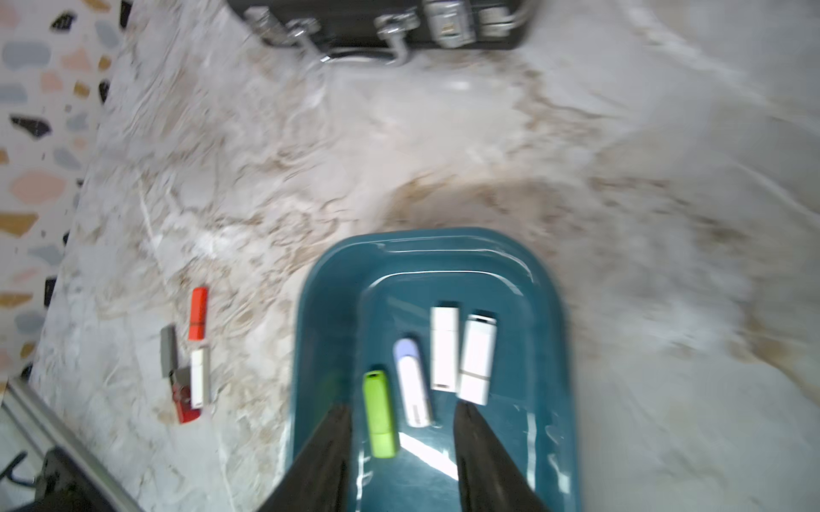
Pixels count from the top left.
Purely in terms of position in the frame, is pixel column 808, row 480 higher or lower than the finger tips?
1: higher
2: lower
2: lower
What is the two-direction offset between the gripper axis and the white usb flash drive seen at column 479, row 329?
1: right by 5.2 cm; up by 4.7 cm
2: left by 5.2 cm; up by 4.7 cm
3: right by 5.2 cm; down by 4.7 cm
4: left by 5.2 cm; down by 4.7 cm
3: right by 5.2 cm; down by 4.7 cm
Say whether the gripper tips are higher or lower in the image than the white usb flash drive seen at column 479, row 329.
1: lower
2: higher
1: lower
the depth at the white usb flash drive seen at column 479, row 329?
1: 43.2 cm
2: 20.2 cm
2: 20.2 cm
